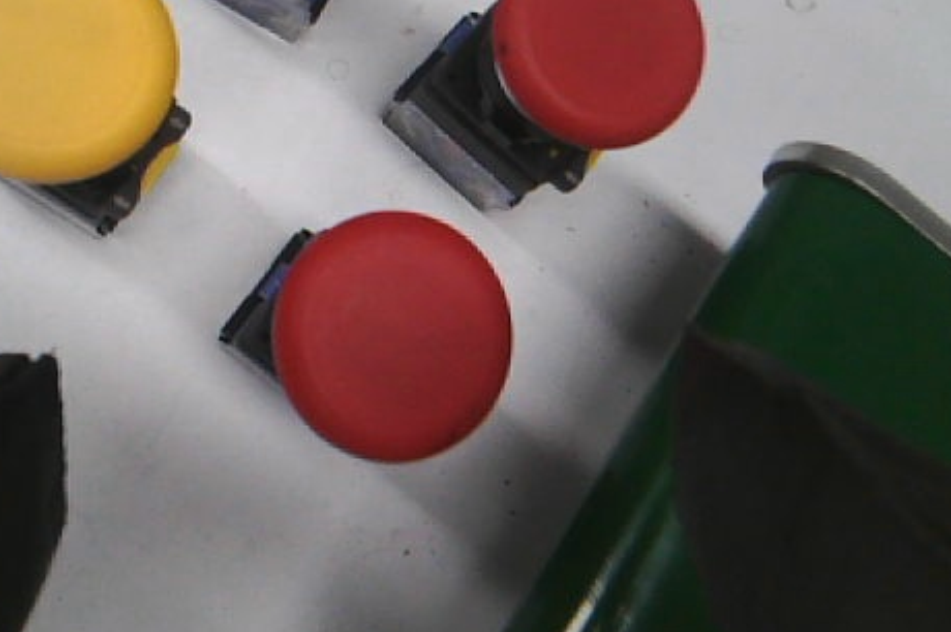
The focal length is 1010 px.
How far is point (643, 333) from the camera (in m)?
0.25
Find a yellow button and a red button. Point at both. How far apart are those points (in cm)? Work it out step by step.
Yellow button: pixel (46, 42), depth ≈ 15.2 cm
Red button: pixel (391, 310), depth ≈ 15.7 cm
Offset in the image plane ≈ 6.6 cm
Depth offset = 15.7 − 15.2 = 0.5 cm
Total distance = √(offset in the image plane² + depth offset²) = √(6.6² + 0.5²) = 6.6 cm
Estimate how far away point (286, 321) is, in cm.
15.5
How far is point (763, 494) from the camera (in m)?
0.10
